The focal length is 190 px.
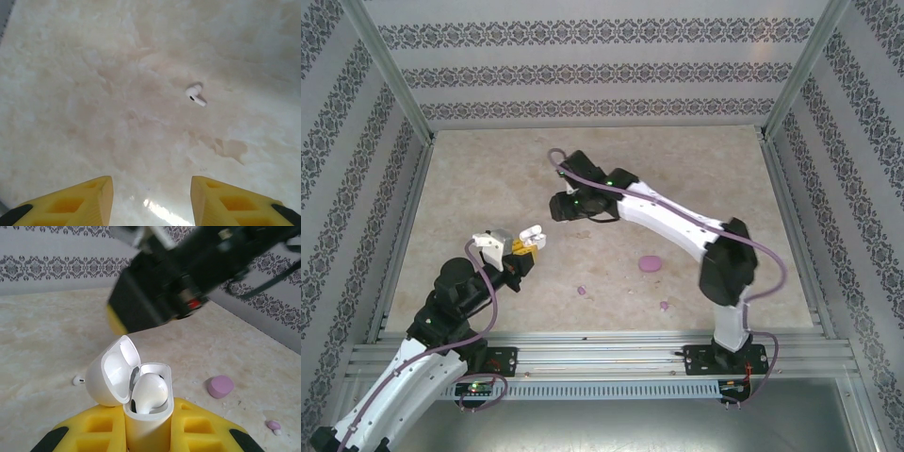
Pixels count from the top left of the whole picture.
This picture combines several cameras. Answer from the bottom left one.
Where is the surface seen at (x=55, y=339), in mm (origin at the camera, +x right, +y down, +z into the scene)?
(-212, -2, 426)

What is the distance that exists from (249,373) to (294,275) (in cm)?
42.3

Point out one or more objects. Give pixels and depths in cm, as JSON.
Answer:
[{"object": "white charging case", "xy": [146, 424], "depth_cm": 6.9}, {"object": "closed purple case", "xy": [220, 386], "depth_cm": 38.8}]

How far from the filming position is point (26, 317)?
464 mm

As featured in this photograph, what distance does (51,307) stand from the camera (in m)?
0.523

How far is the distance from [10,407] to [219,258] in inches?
13.87

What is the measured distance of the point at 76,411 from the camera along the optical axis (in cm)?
30.3

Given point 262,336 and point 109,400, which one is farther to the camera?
point 262,336

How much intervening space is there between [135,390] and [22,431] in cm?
28.1

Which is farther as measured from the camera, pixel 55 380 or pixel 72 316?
pixel 72 316

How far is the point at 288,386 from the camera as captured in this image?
1.541 ft

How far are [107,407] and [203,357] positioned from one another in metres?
0.449

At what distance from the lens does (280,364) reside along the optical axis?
0.542 m

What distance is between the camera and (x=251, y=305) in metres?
0.764

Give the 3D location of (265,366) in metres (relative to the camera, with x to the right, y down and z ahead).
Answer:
(0.333, 0.073, 0.517)

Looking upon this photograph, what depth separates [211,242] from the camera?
0.145 m

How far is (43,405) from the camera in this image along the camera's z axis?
302mm

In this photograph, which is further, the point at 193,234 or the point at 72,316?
the point at 72,316
